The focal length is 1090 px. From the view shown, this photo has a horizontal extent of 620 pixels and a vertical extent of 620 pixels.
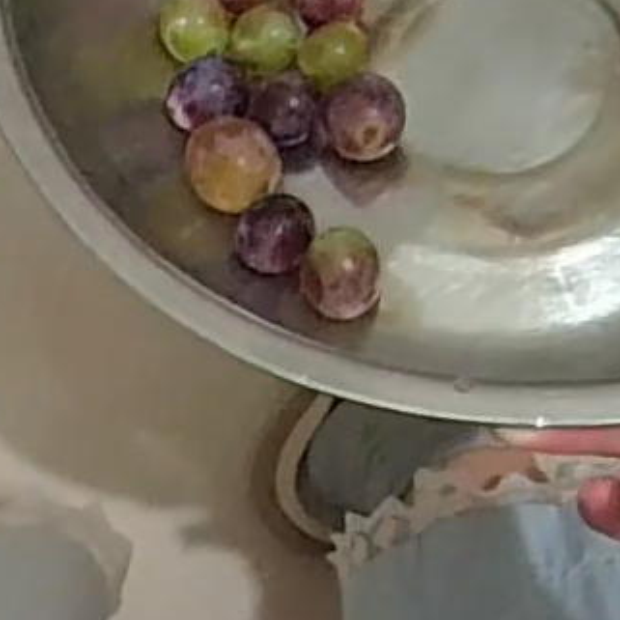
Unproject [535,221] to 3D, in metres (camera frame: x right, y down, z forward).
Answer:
(0.073, -0.028, 0.378)

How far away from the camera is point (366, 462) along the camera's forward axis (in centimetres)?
59.0

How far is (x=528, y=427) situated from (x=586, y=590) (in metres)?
0.224

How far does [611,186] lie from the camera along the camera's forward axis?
380 mm

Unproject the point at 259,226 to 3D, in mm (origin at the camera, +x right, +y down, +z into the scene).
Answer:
(-16, -26, 352)

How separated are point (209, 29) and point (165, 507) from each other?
36.5 cm

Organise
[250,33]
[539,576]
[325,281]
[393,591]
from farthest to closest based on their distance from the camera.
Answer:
[393,591] → [539,576] → [250,33] → [325,281]

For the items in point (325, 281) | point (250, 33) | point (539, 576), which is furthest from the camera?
point (539, 576)

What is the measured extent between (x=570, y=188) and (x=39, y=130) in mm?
186

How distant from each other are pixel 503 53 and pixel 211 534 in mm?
382

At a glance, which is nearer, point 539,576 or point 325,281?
point 325,281

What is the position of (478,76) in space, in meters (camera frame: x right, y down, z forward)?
(0.056, -0.079, 0.396)

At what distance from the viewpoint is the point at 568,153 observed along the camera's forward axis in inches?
15.22

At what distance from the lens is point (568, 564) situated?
44.9 cm

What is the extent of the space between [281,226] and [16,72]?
102mm

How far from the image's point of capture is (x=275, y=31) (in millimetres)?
381

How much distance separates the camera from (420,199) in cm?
38.3

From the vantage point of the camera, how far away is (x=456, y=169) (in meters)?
0.386

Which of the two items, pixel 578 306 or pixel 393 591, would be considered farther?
pixel 393 591

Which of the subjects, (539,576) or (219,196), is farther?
(539,576)

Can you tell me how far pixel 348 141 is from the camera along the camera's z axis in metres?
0.367

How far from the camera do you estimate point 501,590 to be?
1.463ft

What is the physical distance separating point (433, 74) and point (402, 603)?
226mm
